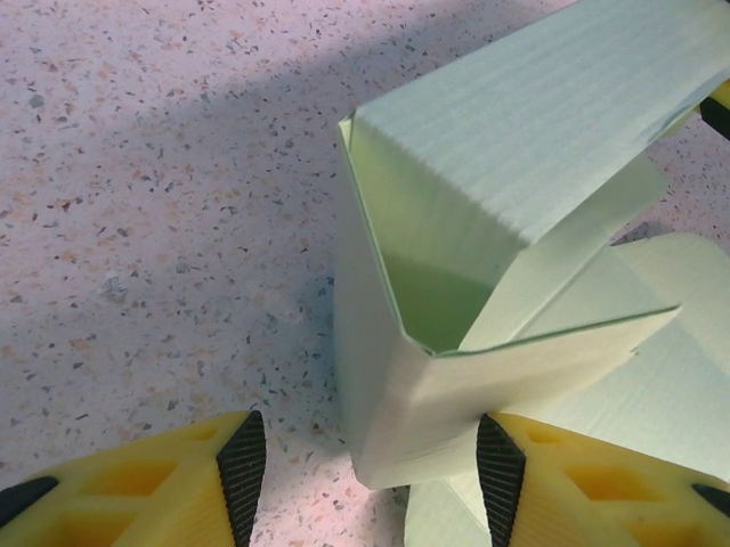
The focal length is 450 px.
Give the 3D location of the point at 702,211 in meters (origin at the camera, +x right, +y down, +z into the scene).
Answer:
(0.190, -0.035, 0.248)

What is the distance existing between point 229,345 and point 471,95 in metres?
0.109

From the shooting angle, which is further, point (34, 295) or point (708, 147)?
point (708, 147)

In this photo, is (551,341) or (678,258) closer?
(551,341)

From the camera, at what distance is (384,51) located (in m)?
0.205

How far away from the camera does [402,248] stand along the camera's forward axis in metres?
0.080

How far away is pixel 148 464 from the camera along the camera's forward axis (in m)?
0.070

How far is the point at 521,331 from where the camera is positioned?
0.608 ft

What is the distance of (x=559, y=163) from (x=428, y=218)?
0.075ft

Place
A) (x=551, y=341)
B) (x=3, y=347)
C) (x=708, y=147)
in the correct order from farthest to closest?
(x=708, y=147) → (x=3, y=347) → (x=551, y=341)

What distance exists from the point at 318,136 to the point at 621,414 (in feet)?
0.564

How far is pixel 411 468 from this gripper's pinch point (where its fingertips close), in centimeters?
4.3

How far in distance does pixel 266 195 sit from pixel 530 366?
119mm

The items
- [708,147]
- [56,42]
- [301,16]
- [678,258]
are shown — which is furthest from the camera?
[708,147]

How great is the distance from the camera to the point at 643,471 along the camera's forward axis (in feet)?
0.215

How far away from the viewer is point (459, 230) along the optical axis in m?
0.069

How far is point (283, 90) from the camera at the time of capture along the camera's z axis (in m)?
0.181

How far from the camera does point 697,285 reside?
0.737ft

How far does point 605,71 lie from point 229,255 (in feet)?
0.399

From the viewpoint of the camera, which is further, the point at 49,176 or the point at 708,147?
the point at 708,147

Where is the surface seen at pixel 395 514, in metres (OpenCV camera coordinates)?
(0.010, 0.082, 0.149)

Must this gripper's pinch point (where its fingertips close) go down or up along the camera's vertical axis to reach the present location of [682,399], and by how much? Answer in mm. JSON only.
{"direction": "down", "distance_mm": 22}

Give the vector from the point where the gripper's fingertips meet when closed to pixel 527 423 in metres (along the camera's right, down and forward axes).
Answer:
(0.029, -0.006, -0.010)

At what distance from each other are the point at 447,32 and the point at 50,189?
0.621ft

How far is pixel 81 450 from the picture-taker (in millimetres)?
126

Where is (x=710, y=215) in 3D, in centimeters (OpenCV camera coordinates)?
(19.6, -3.2, 24.9)

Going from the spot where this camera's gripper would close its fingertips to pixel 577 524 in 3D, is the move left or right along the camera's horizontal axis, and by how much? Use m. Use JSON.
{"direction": "right", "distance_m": 0.025}
